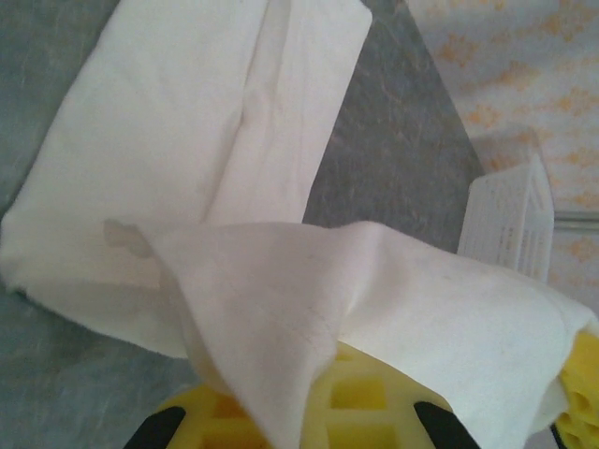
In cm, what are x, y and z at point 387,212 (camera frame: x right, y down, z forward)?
(11.8, -1.6, 46.6)

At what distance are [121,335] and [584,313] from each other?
252mm

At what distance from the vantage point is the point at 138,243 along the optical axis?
0.235 meters

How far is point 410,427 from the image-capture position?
59 mm

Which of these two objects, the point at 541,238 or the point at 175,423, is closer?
the point at 175,423

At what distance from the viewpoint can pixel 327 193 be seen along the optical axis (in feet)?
1.232

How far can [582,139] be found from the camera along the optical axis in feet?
1.912

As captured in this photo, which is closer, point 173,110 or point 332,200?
point 173,110

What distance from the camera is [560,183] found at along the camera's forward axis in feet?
2.292

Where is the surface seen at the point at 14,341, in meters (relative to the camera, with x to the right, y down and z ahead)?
(-0.148, 0.061, 0.192)

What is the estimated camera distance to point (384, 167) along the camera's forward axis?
454 millimetres

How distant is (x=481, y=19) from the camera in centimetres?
45.9

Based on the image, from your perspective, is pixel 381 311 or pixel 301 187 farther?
pixel 301 187

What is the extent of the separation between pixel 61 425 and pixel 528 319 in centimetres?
25.0

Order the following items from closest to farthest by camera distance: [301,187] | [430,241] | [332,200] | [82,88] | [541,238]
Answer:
1. [82,88]
2. [301,187]
3. [332,200]
4. [430,241]
5. [541,238]

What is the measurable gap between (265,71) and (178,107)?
0.090 metres

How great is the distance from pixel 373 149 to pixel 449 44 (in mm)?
215

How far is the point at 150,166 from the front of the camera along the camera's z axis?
24.0cm

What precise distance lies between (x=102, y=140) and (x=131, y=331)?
0.119m

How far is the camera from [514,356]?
0.462 ft

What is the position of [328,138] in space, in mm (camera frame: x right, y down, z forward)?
(33, -87, 372)

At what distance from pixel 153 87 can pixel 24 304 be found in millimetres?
148

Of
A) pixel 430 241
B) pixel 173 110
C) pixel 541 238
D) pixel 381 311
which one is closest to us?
pixel 381 311
